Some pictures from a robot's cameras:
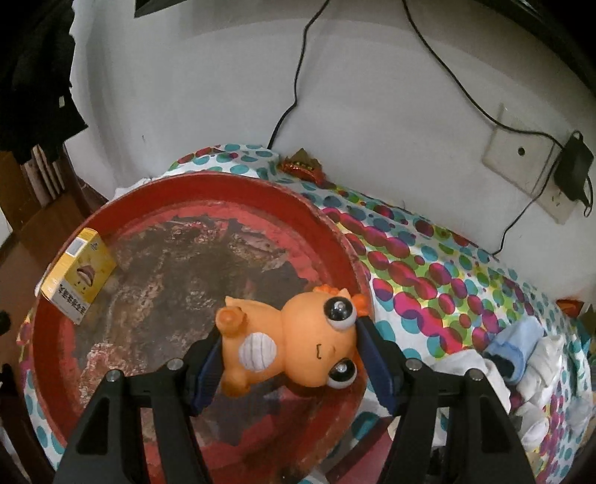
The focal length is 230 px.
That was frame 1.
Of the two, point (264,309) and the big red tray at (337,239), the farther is the big red tray at (337,239).
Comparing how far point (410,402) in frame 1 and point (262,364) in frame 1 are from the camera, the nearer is point (410,402) in frame 1.
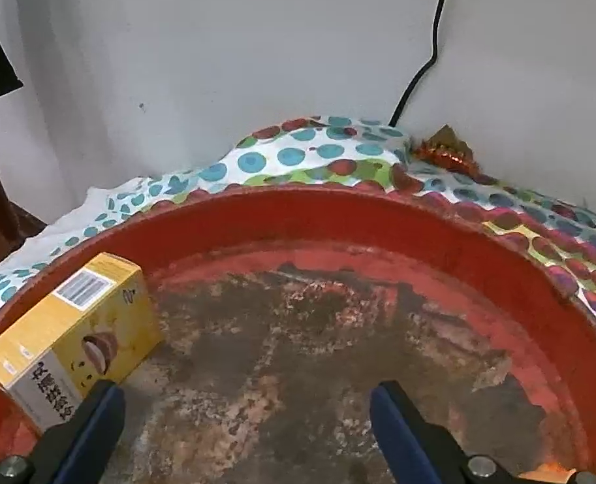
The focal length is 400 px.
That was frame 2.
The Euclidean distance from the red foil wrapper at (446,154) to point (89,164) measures 80.2cm.
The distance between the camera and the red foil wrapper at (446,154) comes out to 37.5cm.
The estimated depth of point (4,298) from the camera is 36.7cm.
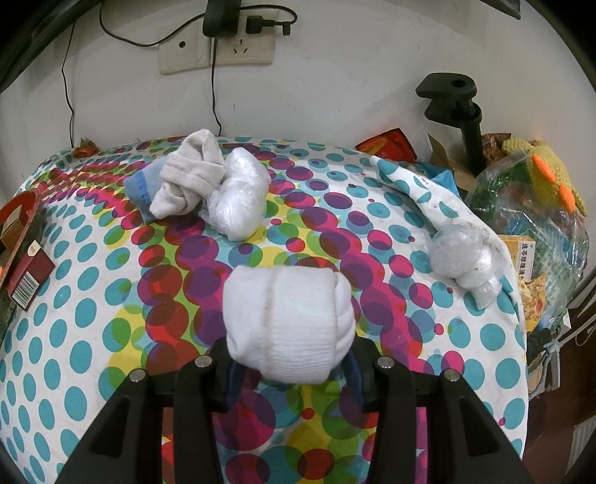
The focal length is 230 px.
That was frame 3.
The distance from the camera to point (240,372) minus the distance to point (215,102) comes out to -17.8cm.
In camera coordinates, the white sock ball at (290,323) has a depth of 7.0cm.
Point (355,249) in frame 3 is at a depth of 17.4cm.
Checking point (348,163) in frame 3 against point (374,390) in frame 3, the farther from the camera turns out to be point (348,163) in frame 3.
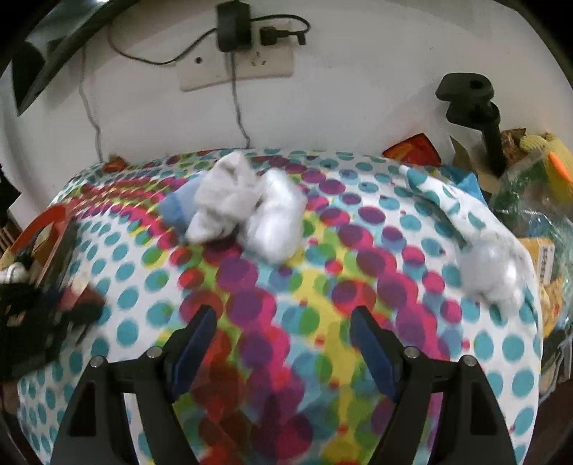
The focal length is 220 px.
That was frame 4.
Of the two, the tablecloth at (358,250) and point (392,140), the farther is point (392,140).
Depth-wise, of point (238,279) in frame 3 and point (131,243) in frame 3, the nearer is point (238,279) in frame 3.
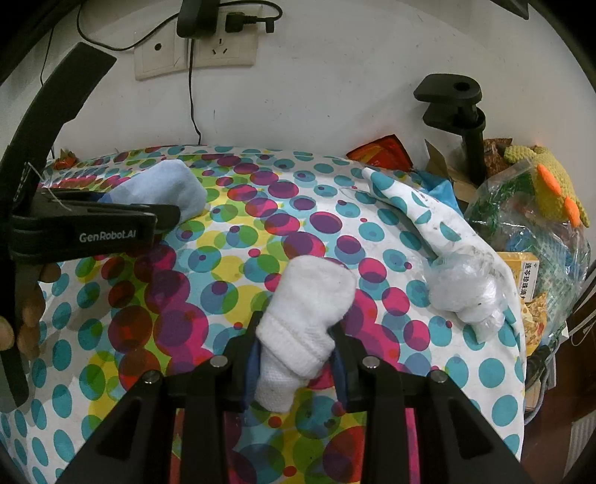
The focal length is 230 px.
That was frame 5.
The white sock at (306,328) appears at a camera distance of 8.8cm.
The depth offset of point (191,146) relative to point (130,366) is 16.8cm.
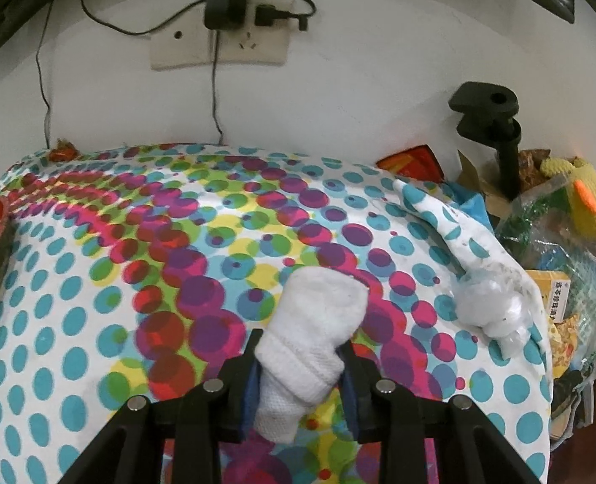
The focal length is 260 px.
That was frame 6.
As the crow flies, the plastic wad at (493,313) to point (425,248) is 9.4cm.
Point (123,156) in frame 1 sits 61.4cm from the camera.
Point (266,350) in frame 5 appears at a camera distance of 9.2cm.
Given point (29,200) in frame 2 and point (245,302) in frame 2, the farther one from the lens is point (29,200) in frame 2.
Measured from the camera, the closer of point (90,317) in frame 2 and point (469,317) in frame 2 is point (90,317) in frame 2.
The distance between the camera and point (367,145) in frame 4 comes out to 27.8cm.
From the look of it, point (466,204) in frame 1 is 23.3cm from the camera.
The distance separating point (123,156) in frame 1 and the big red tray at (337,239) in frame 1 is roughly 87.1cm.
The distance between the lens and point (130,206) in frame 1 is 22.9cm.
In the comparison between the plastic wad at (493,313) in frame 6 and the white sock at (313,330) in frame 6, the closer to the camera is the white sock.
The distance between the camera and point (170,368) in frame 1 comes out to 6.8cm.
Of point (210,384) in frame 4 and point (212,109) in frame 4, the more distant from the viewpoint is point (212,109) in frame 4.
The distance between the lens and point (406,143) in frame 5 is 26.0cm.
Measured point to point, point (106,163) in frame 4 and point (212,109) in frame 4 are 31.2cm apart.
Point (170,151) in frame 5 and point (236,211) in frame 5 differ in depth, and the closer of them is point (236,211) in frame 5.
